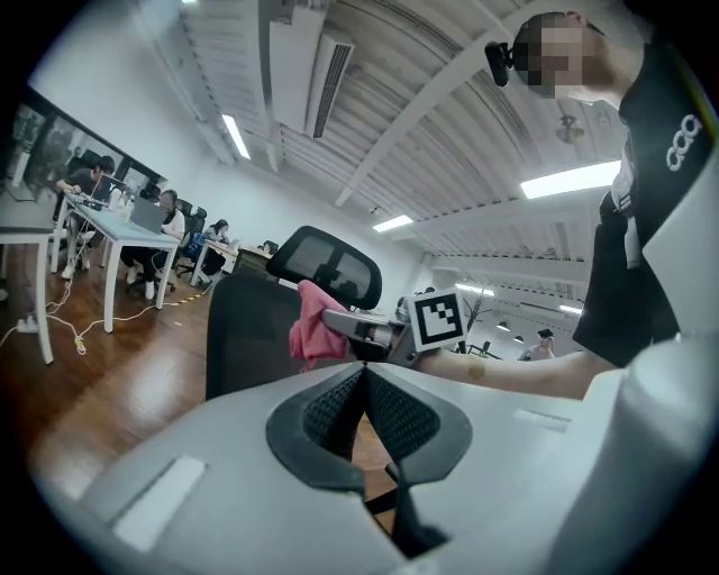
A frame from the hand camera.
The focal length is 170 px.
1. The pink cloth at x=311, y=327: more than 20 inches from the lens or not? Answer in JSON.
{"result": false}
2. Is point x=239, y=368 nearer the camera than point x=426, y=409 is? Answer in JSON.
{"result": false}
3. Find the depth of point x=236, y=359. In inches, please. Answer in JSON.
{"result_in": 11.5}
4. Compute the depth of point x=294, y=149 in camera coordinates. In inches, please. Answer in JSON.
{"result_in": 101.6}
5. Not the pixel distance, the real one: how far is point x=426, y=409 from the pink cloth at x=311, y=327, in inches? Answer in JSON.
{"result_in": 8.0}
